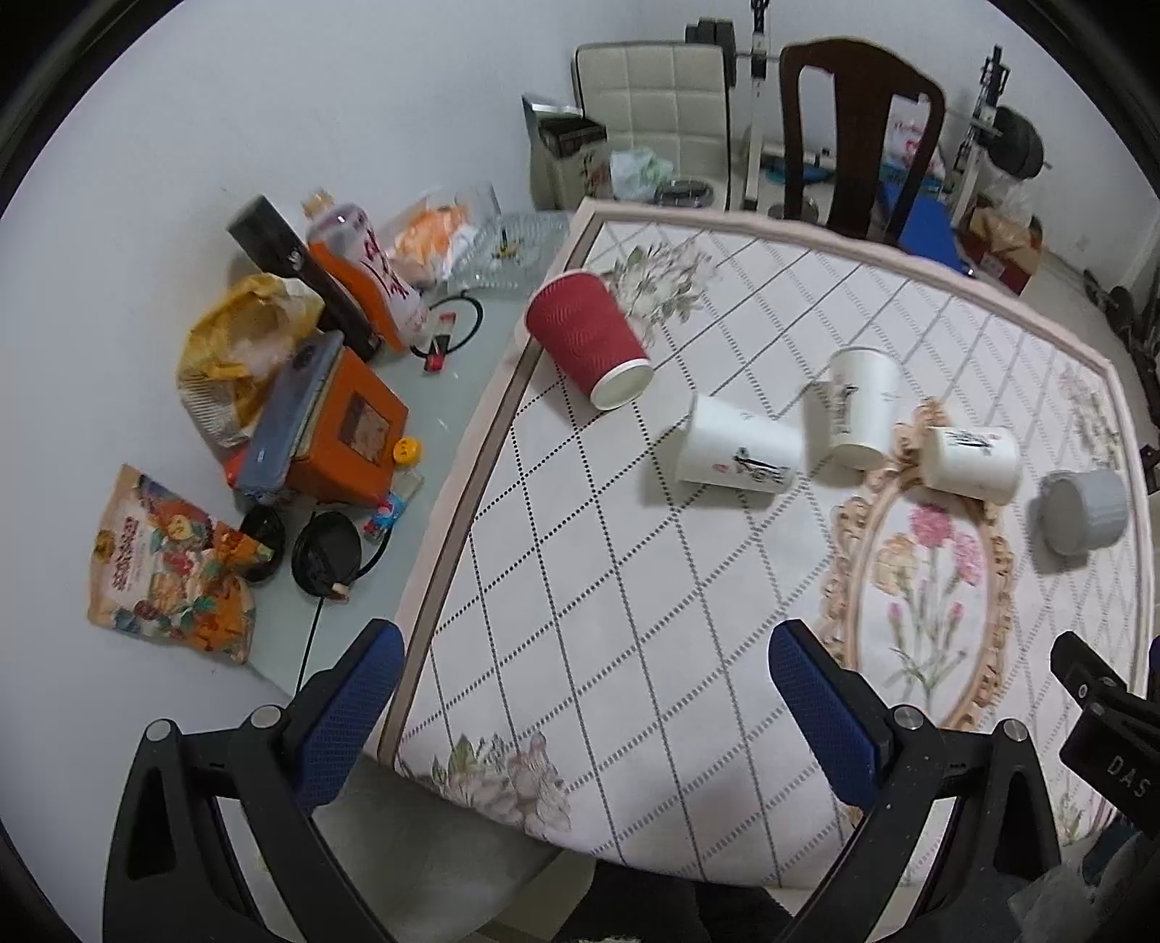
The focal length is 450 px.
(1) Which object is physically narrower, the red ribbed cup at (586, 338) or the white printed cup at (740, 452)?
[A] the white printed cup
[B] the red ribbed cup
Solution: [A] the white printed cup
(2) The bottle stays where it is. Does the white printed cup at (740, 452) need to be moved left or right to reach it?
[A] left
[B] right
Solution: [A] left
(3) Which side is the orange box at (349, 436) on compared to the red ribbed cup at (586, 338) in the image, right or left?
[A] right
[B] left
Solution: [B] left
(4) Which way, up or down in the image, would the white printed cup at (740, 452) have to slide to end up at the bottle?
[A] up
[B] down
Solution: [A] up
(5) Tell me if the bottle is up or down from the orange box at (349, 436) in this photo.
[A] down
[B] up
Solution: [B] up
